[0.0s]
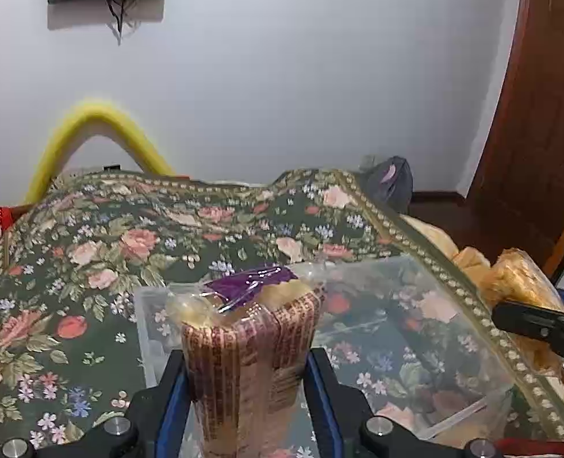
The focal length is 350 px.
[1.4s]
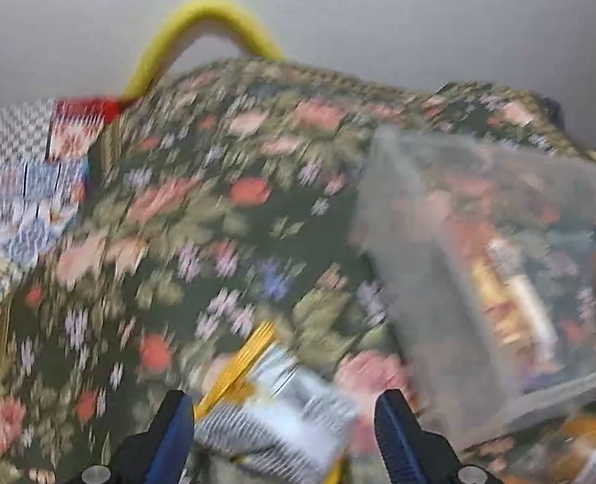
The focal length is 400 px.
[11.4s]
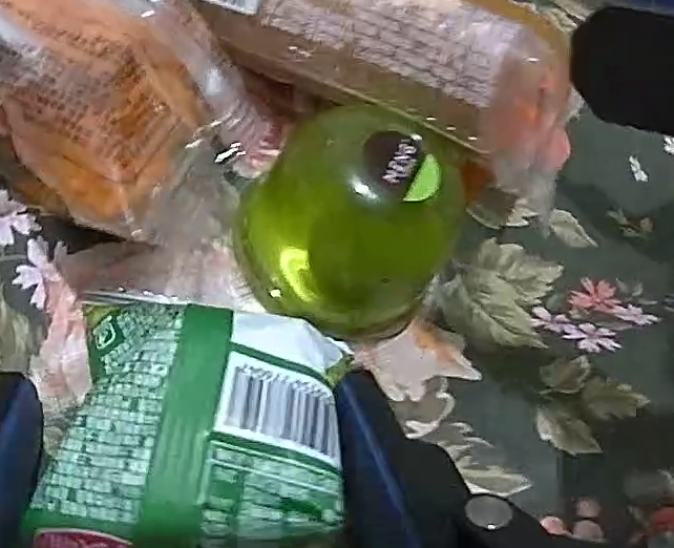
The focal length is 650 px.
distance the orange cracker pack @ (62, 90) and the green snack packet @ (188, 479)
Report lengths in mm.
My estimate is 73 mm.
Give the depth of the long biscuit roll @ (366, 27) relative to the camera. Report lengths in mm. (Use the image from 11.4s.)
It's 128 mm away.
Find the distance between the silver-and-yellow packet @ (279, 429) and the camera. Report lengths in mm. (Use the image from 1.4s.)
Looks like 149 mm.
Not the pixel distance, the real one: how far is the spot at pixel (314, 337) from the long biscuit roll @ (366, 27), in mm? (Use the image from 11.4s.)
My estimate is 64 mm.
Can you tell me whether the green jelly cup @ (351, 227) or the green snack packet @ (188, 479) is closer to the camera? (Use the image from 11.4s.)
The green snack packet is nearer.
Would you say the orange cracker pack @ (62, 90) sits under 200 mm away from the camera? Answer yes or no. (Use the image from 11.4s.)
Yes.
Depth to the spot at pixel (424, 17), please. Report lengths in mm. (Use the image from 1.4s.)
The spot at pixel (424, 17) sits about 1221 mm away.
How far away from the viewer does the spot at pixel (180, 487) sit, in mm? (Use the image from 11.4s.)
Estimated at 91 mm.
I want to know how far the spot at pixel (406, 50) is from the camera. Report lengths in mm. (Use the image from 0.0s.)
1489 mm, roughly.
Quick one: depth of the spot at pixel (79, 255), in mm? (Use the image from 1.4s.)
Looks like 264 mm.
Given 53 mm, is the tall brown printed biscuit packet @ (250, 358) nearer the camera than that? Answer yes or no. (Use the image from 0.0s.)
No.
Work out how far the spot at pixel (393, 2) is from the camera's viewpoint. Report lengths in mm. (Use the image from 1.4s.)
It's about 1173 mm away.
